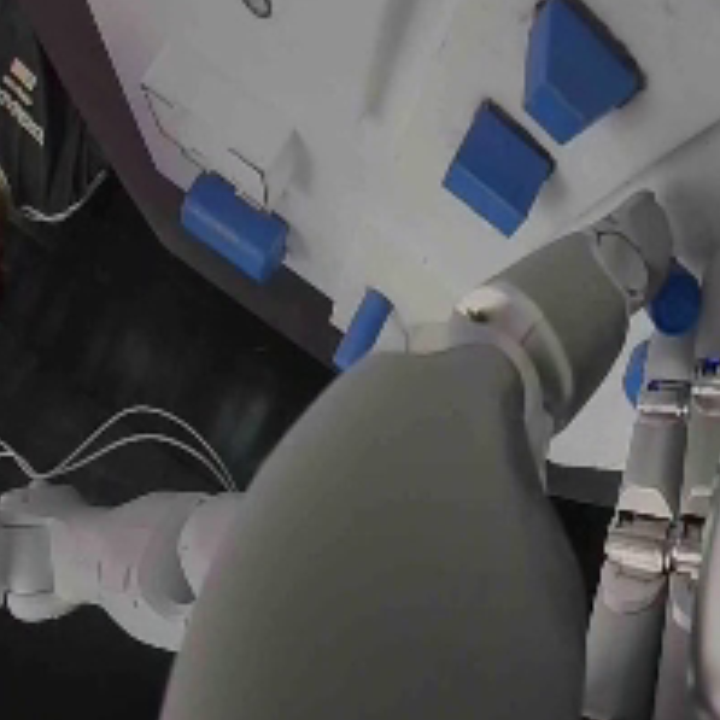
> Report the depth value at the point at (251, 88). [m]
0.196 metres.
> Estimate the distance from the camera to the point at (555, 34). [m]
0.079 metres.
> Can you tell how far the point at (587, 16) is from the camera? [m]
0.079 metres.
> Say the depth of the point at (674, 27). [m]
0.067 metres.
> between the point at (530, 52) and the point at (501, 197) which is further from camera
The point at (501, 197).
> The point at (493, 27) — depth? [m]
0.098 metres.
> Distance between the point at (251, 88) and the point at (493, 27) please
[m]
0.126 metres.
